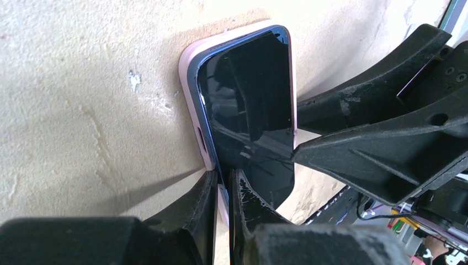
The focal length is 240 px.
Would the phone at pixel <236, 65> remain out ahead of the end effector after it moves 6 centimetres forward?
no
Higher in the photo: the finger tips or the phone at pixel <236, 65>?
the phone at pixel <236, 65>
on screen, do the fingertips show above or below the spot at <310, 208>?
above
